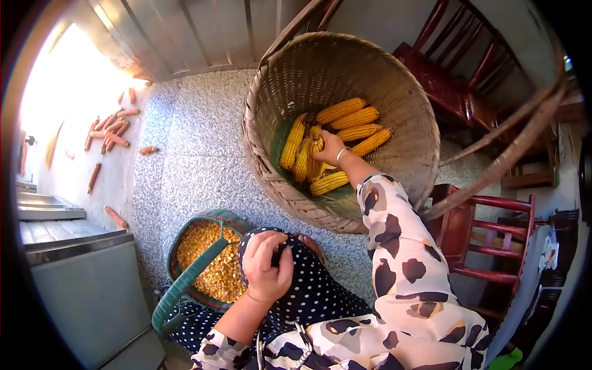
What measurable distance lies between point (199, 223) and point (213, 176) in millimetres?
237

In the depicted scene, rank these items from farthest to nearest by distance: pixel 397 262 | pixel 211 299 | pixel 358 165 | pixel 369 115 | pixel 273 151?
pixel 273 151 > pixel 369 115 > pixel 211 299 > pixel 358 165 > pixel 397 262

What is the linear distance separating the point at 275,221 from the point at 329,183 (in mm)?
246

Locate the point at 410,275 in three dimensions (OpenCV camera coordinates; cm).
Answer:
(11.7, 10.8, 17.1)

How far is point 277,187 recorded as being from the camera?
1.031ft

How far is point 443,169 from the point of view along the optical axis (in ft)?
2.904

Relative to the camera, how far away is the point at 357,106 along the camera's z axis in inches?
24.16

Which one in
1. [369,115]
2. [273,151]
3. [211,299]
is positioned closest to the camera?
[211,299]

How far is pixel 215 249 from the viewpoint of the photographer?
0.295m

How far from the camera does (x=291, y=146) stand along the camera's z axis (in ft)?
2.191

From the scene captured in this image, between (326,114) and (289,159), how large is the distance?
21.9 centimetres

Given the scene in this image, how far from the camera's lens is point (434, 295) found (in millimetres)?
135

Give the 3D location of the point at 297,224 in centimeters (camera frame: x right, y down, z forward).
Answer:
(-3.4, 16.8, 70.5)

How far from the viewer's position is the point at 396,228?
0.777ft

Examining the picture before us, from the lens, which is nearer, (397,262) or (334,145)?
(397,262)

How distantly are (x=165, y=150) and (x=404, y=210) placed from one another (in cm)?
86.1

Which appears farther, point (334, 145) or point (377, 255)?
point (334, 145)

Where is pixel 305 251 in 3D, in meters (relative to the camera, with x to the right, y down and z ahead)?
(-0.003, 0.137, 0.345)

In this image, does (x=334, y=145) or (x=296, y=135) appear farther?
(x=296, y=135)

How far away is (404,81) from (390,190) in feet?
1.236

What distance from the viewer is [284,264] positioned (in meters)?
0.258

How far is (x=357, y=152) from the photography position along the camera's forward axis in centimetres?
68.9

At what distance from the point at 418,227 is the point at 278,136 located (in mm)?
575
